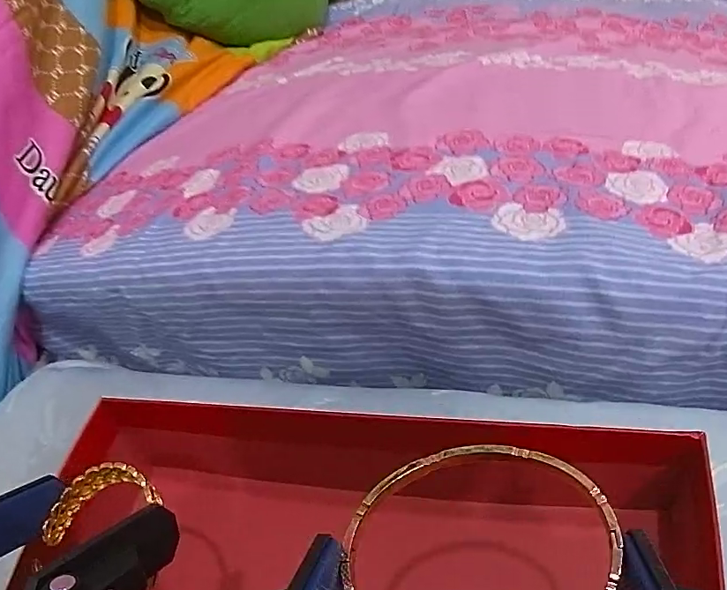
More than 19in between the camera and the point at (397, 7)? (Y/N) Y.
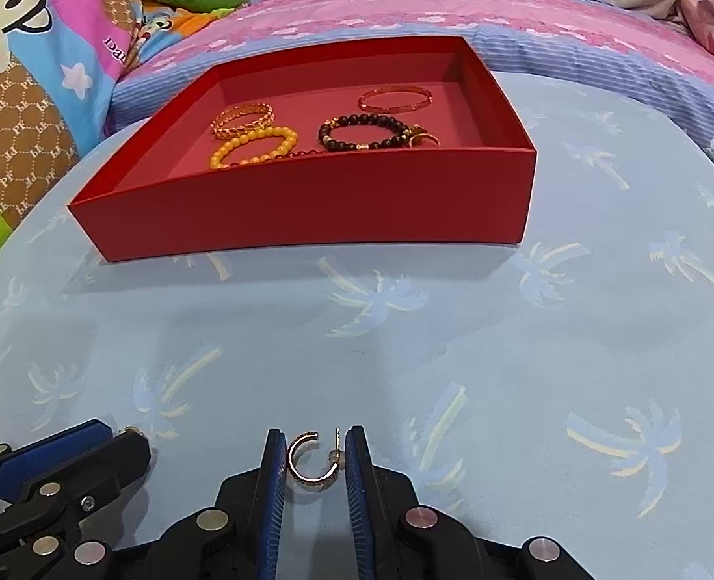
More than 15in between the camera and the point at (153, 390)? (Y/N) N.
